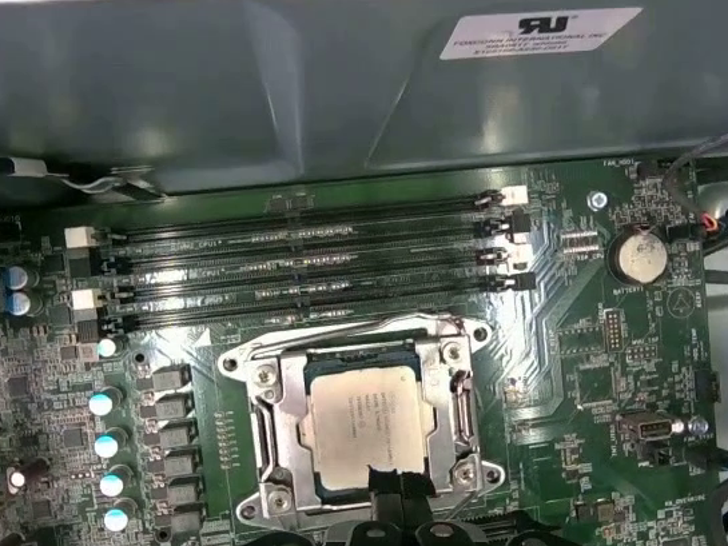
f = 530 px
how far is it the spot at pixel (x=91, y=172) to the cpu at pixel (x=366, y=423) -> About 12.5 centimetres.
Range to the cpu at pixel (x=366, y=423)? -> About 19.2 centimetres.
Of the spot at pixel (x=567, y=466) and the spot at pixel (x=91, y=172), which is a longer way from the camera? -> The spot at pixel (x=567, y=466).
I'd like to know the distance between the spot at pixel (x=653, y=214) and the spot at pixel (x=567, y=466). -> About 10.7 centimetres.
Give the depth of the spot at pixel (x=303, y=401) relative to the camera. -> About 19.1 centimetres.
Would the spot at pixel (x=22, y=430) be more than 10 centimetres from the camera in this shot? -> Yep.
